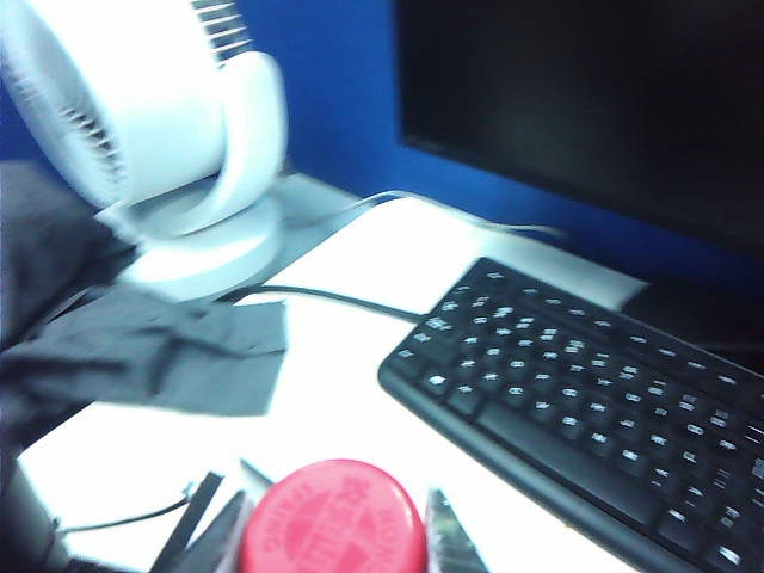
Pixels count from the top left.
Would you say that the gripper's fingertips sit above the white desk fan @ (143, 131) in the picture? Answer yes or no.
no

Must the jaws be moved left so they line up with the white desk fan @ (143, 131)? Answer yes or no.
yes

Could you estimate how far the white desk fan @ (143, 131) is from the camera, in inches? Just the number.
16.5

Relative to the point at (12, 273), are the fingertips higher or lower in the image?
lower

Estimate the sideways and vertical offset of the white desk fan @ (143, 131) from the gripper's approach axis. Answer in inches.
7.3 to the left, 1.5 down

